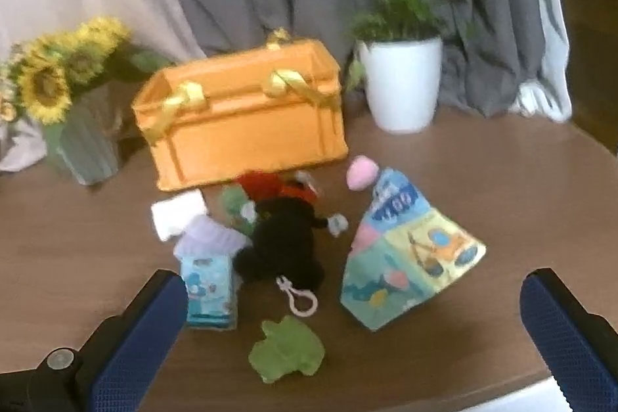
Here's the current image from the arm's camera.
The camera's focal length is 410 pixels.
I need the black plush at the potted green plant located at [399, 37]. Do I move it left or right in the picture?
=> right
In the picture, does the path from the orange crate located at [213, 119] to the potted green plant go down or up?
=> up
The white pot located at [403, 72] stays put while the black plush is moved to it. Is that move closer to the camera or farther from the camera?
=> farther
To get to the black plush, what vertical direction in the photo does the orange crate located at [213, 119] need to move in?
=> down
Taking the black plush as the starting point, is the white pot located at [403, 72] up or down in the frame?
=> up
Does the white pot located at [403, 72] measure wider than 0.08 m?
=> Yes.
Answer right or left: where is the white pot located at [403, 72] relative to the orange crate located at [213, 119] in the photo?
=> right
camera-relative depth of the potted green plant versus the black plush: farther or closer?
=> farther
